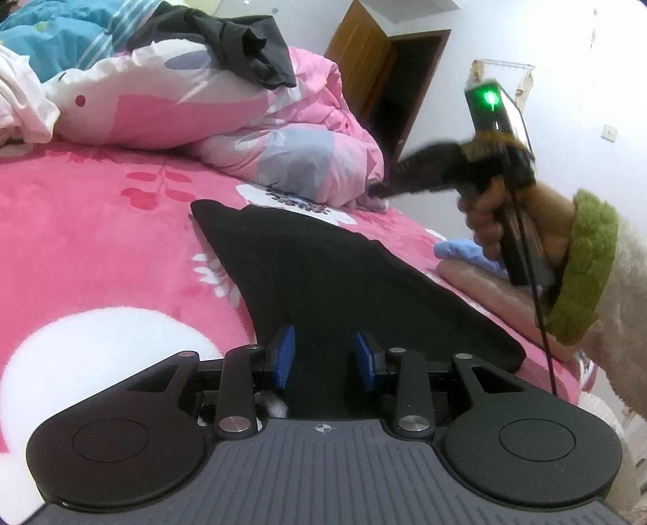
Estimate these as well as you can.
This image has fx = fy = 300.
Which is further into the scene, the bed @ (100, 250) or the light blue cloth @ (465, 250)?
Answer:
The light blue cloth.
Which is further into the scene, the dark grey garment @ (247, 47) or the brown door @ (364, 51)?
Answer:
The brown door.
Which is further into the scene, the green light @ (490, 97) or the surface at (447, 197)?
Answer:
The surface at (447, 197).
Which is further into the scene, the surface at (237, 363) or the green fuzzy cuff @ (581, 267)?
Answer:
The green fuzzy cuff @ (581, 267).
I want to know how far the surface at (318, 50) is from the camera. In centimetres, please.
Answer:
207 cm.
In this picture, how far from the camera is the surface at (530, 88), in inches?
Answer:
48 in.
